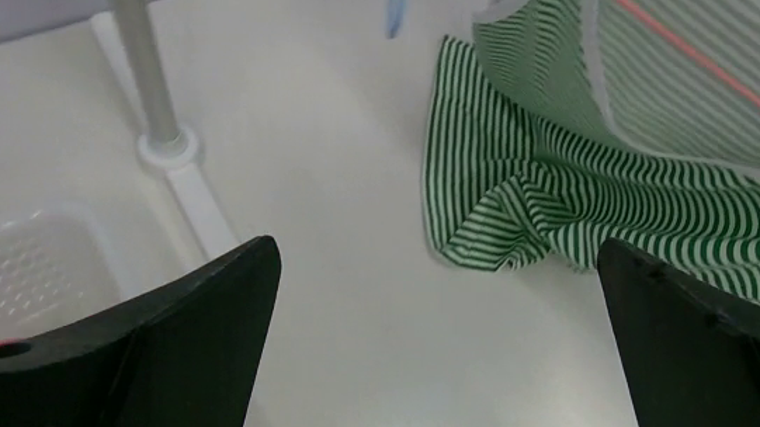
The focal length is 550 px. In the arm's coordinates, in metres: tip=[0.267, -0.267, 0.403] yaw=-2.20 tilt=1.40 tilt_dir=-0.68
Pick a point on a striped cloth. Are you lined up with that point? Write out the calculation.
Striped cloth: pixel (568, 145)
Spot straight below the gripper: (336, 423)
Offset right in the picture ≈ 0.173 m
Offset up in the picture ≈ 0.224 m
Picture right, in the arm's axes = (cos(yaw), sin(yaw)) = (cos(-2.20), sin(-2.20)) = (-0.589, -0.808)
Picture up, in the arm's axes = (-sin(yaw), cos(yaw)) = (0.808, -0.589)
Move = offset right × picture right + offset up × picture up = 0.173 × (-0.589, -0.808) + 0.224 × (0.808, -0.589) = (0.079, -0.272) m
New position = tip + move = (0.267, -0.267) + (0.079, -0.272) = (0.346, -0.539) m
Length of the move = √(0.079² + (-0.272)²) = 0.283 m
Lined up (within 0.02 m)? 0.283 ≥ 0.02, so no
